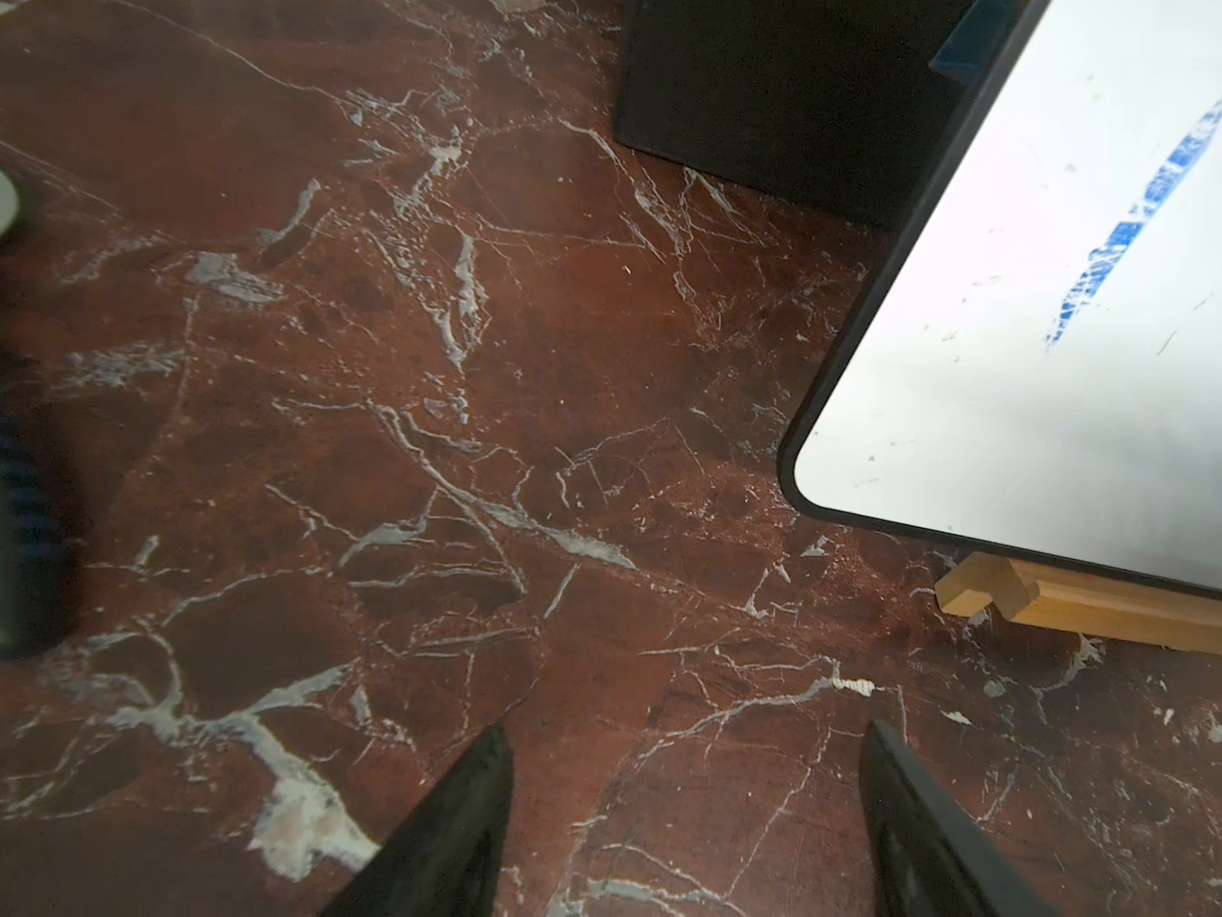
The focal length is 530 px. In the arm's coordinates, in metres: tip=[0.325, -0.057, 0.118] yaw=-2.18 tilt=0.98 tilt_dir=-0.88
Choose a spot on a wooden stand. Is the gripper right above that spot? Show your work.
Wooden stand: pixel (1046, 596)
Spot straight below the gripper: (574, 736)
Gap right in the image ≈ 0.161 m
Gap up in the image ≈ 0.043 m
Image right, in the arm's axes = (cos(yaw), sin(yaw)) = (cos(-2.18), sin(-2.18)) = (-0.572, -0.820)
Image up, in the arm's axes = (-sin(yaw), cos(yaw)) = (0.820, -0.572)
Move = gap right × image right + gap up × image up = 0.161 × (-0.572, -0.820) + 0.043 × (0.820, -0.572) = (-0.057, -0.157) m
Goal = tip + move = (0.325, -0.057) + (-0.057, -0.157) = (0.268, -0.214) m
Distance to move = √((-0.057)² + (-0.157)²) = 0.167 m
Lined up (within 0.02 m)? 0.167 ≥ 0.02, so no
